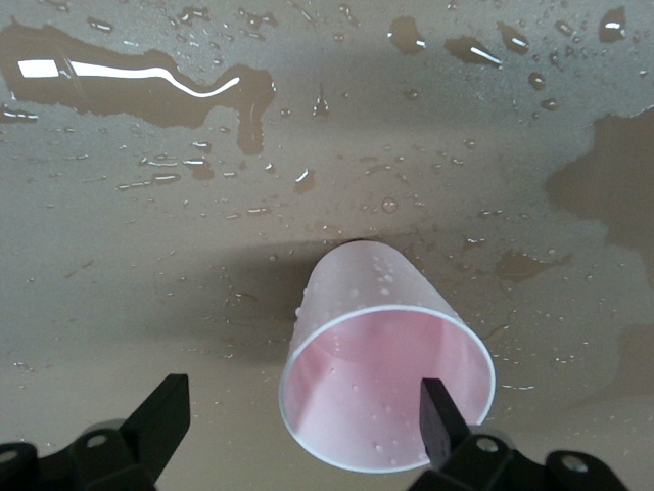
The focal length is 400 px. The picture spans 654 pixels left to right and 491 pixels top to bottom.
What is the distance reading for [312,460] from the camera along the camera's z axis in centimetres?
27.3

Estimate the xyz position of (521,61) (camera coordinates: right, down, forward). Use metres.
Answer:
(0.086, -0.084, 0.176)

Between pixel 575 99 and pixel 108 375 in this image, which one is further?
pixel 108 375

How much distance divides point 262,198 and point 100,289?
4.09 inches

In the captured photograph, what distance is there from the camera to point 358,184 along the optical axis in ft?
0.643

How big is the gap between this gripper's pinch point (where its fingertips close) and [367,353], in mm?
51

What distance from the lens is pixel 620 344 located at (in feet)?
0.794

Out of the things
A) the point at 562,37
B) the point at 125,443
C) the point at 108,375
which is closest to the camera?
the point at 125,443

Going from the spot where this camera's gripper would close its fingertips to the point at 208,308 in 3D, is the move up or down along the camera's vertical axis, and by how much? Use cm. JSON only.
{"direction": "up", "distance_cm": 3.0}

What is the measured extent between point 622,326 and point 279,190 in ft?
0.719

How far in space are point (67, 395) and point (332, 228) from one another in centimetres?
19.5

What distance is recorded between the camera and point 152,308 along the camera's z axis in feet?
0.721

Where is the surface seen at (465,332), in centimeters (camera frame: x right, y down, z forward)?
(5.0, 3.1, 14.7)

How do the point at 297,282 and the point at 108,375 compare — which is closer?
the point at 297,282

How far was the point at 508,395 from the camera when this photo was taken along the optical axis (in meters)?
0.255

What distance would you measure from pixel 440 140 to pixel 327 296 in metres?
0.095

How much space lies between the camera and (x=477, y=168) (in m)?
0.195

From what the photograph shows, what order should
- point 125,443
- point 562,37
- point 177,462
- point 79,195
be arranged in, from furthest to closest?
point 177,462 → point 79,195 → point 562,37 → point 125,443

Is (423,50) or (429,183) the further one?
(429,183)

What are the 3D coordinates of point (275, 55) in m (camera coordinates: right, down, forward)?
(-0.024, -0.085, 0.172)

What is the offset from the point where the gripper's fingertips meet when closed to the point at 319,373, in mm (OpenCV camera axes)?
(5, -4, 22)

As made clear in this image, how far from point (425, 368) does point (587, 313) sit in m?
0.120

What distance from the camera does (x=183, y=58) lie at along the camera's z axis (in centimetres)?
17.1

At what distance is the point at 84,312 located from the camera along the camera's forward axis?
0.720ft

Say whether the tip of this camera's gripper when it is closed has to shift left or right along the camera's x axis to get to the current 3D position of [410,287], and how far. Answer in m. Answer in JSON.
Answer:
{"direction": "right", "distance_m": 0.040}

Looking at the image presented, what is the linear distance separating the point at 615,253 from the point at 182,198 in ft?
0.765

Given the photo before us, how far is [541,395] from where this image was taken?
0.841 ft
